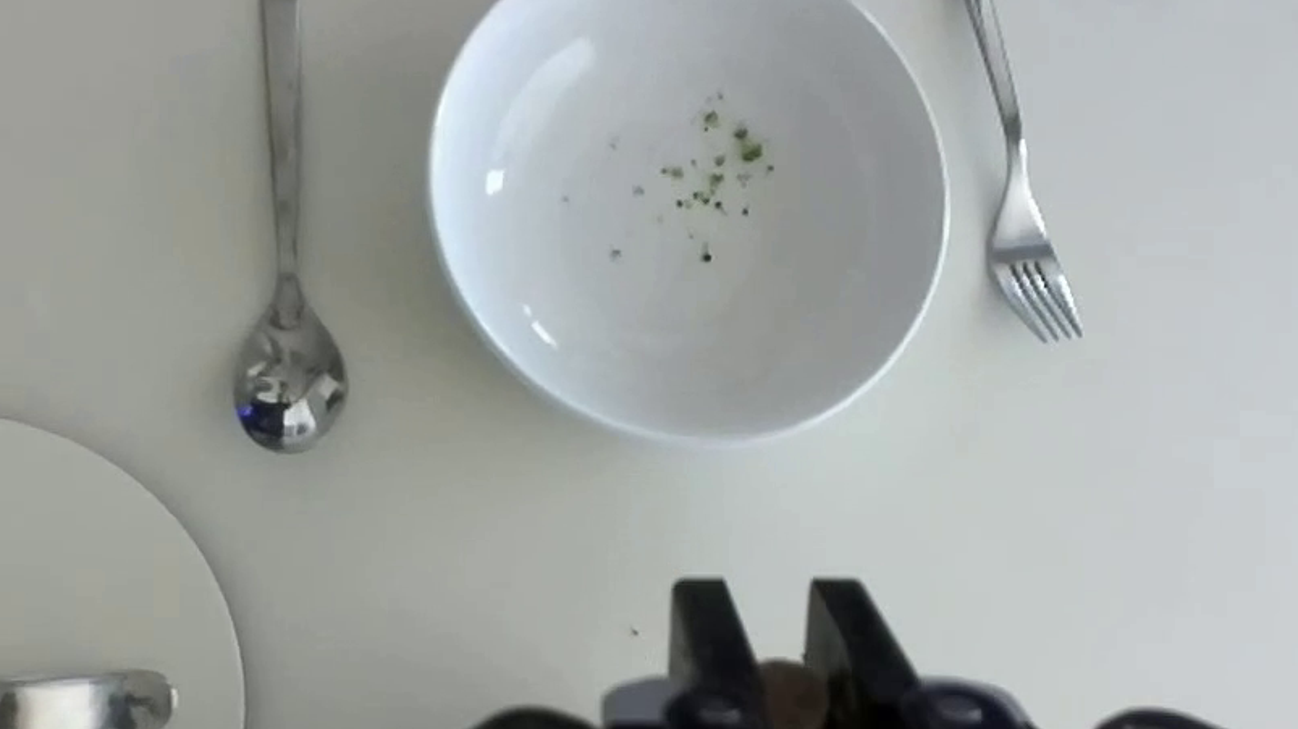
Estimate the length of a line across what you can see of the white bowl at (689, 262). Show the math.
Actual size ≈ 17.8 cm
Opposite edges: (430, 193), (944, 193)
Apparent size = 944 - 430 = 514 px
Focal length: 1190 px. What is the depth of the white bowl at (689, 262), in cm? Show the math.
Depth = focal length × actual size / apparent size = 1190 × 17.8 / 514 = 41.2 cm
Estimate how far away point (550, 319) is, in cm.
43.2
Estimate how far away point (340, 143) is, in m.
0.439
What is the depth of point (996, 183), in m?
0.470
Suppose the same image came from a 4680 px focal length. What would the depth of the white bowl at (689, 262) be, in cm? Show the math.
Depth = focal length × actual size / apparent size = 4680 × 17.8 / 514 = 162.1 cm
